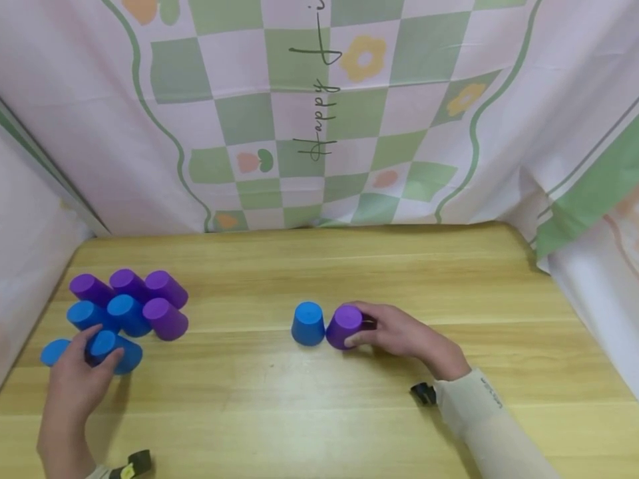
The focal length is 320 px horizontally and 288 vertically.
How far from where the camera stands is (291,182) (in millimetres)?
612

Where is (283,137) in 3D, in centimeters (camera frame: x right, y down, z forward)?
(-6.0, -18.8, 52.5)

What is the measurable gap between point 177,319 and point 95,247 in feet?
1.14

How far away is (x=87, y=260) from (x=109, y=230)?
9.0 centimetres

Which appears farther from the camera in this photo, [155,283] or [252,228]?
[252,228]

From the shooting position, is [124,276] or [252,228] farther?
[252,228]

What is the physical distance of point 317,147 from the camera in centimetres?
54.3

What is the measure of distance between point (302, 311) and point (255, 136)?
12.87 inches

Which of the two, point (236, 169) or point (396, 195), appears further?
point (396, 195)

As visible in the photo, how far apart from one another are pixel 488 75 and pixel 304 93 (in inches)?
10.35

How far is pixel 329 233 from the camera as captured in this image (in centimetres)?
74.9

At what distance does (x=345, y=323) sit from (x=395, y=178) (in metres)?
0.33

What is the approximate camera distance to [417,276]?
2.173ft

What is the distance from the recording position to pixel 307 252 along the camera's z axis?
69.7 centimetres

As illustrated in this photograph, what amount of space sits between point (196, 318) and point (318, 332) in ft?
0.78

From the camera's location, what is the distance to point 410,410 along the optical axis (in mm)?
498

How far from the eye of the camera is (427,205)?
65.8cm

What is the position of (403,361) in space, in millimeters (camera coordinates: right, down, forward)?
(138, 226, 547)

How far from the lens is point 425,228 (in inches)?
29.74

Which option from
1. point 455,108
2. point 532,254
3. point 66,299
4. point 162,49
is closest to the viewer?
point 162,49

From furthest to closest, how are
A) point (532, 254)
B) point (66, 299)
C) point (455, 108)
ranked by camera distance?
point (532, 254) → point (66, 299) → point (455, 108)

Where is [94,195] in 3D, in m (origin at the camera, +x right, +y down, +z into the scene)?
(-0.452, -0.099, 0.594)

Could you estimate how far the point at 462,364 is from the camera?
0.45 meters
